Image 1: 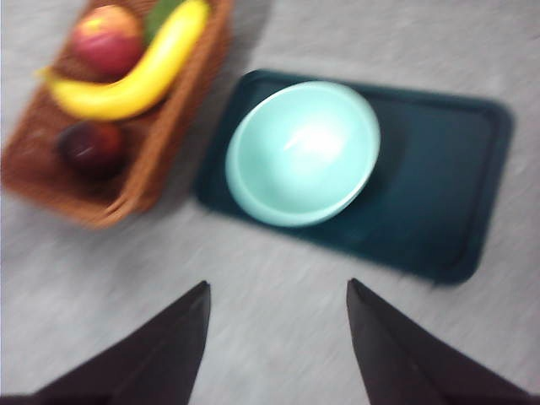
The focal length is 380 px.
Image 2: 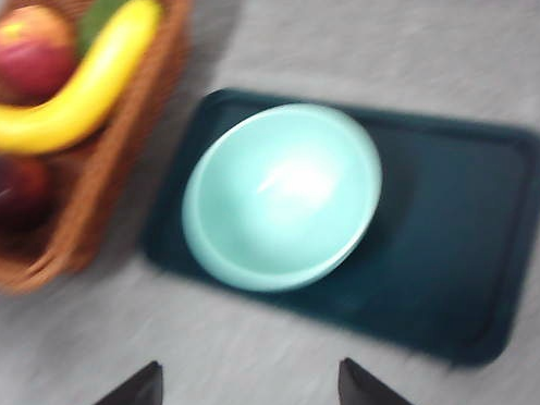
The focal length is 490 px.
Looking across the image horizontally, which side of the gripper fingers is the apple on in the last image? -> Left
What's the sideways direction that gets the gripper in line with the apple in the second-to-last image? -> Left
